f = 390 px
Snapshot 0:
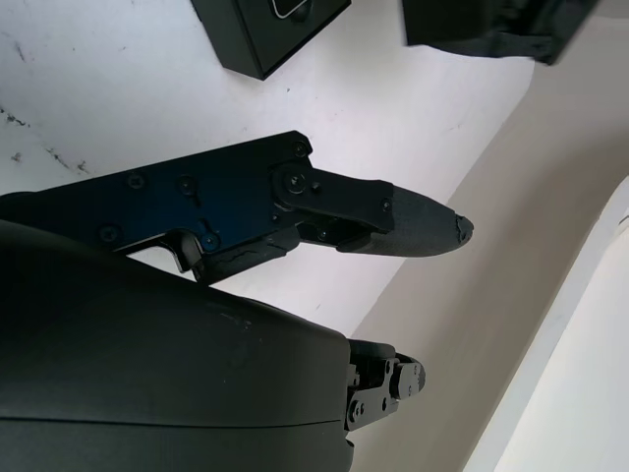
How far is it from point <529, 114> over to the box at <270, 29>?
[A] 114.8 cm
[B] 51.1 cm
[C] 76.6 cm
[A] 114.8 cm
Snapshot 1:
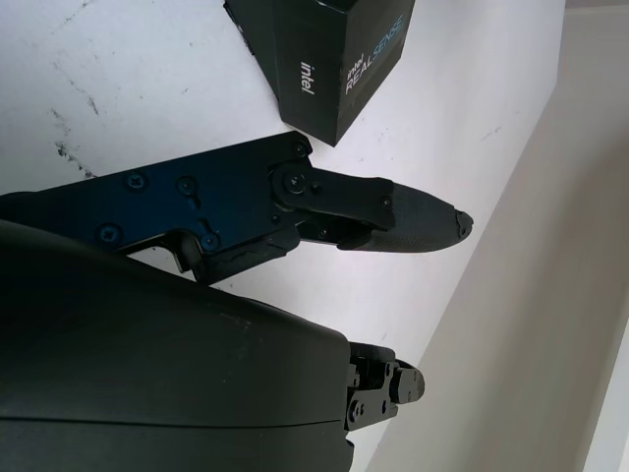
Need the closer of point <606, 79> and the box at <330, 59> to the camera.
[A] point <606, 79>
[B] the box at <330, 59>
[B] the box at <330, 59>
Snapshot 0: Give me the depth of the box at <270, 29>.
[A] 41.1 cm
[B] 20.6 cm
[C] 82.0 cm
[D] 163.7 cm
[B] 20.6 cm
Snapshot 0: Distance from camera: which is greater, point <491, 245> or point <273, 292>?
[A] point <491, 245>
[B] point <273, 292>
[A] point <491, 245>
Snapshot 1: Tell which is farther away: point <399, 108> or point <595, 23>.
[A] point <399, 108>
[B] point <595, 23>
[B] point <595, 23>
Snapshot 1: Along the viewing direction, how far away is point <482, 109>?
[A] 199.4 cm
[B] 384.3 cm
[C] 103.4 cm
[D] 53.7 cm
[D] 53.7 cm
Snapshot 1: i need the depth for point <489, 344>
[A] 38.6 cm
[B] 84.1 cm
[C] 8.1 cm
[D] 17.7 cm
[B] 84.1 cm
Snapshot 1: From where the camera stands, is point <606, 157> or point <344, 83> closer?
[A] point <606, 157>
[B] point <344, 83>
[B] point <344, 83>
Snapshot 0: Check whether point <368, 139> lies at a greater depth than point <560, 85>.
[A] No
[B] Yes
[A] No
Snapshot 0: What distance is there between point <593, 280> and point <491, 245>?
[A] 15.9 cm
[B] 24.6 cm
[B] 24.6 cm
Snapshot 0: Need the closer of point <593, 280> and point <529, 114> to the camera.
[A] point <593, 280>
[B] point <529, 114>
[A] point <593, 280>
